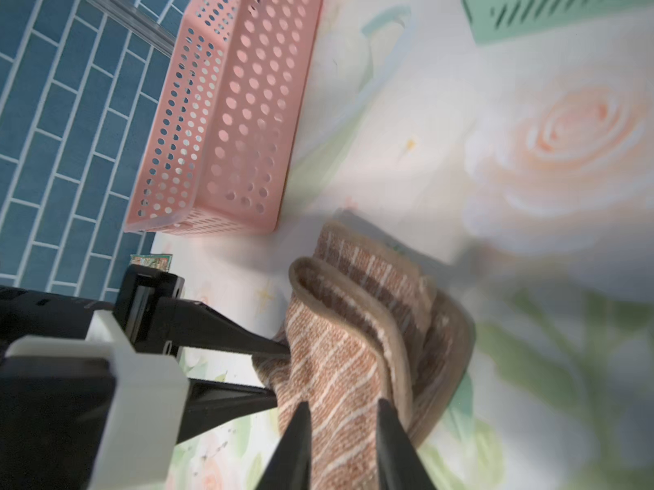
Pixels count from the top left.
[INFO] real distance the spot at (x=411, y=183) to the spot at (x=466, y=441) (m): 0.137
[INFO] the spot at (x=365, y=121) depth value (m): 0.226
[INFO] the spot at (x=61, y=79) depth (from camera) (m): 0.536
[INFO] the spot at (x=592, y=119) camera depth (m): 0.123
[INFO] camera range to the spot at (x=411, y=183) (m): 0.182
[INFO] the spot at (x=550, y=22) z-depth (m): 0.144
